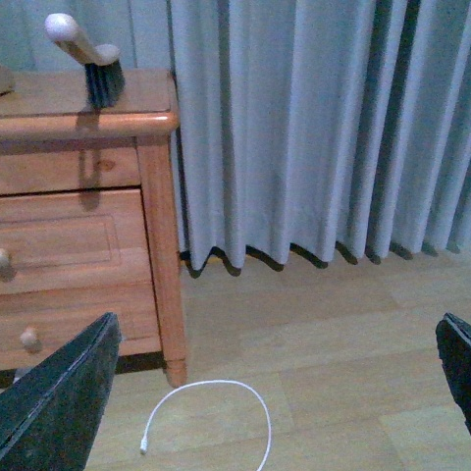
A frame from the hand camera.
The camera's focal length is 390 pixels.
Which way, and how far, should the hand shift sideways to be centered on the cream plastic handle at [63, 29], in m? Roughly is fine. 0.19 m to the left
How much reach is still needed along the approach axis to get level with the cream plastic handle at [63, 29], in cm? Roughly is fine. about 36 cm
